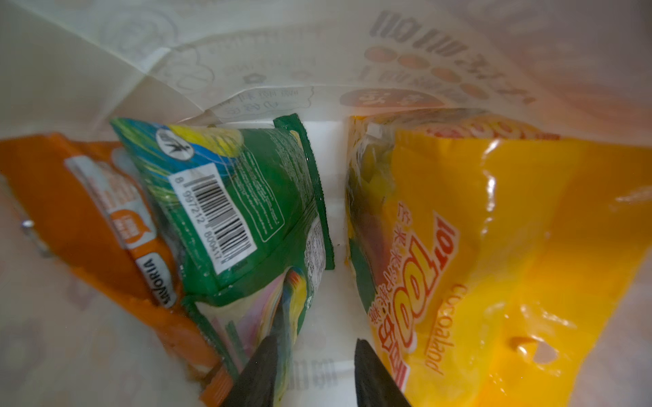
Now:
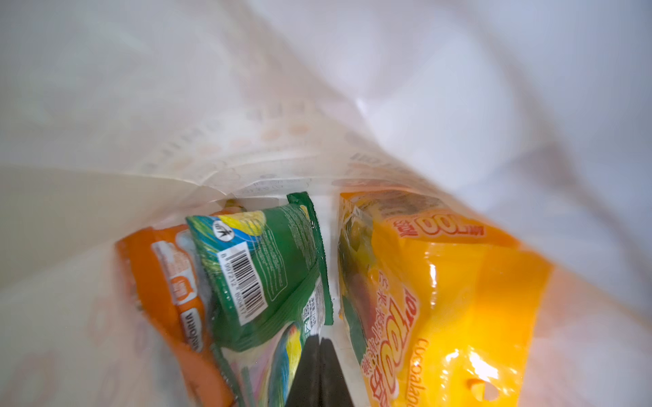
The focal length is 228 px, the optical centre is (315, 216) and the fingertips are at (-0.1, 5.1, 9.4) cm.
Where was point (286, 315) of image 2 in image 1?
[283, 259]
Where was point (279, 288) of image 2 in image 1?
[274, 226]
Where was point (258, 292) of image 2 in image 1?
[240, 231]
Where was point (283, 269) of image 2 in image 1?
[274, 203]
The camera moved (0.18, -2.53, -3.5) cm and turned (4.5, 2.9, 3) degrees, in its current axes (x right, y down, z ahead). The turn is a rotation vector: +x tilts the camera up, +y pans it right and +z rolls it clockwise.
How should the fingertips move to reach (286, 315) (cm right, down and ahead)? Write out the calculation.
In image 1: (283, 259)
Lens distortion: small, but non-square pixels can throw off triangulation
Depth by eye ≈ 13.2 cm
Right of the camera ≈ -1.6 cm
Down from the camera ≈ 5.3 cm
Offset = (right, down, depth) - fingertips = (-1.6, 5.3, 13.2) - (-0.1, 5.1, 9.4) = (-1.5, 0.2, 3.8) cm
Between the fingers? no
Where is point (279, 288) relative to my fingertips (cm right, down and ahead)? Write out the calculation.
In image 1: (274, 226)
Lens distortion: small, but non-square pixels can throw off triangulation
Depth by eye ≈ 12.3 cm
Right of the camera ≈ -1.9 cm
Down from the camera ≈ 3.6 cm
Offset = (right, down, depth) - fingertips = (-1.9, 3.6, 12.3) - (-0.1, 5.1, 9.4) = (-1.8, -1.5, 2.9) cm
Between the fingers? no
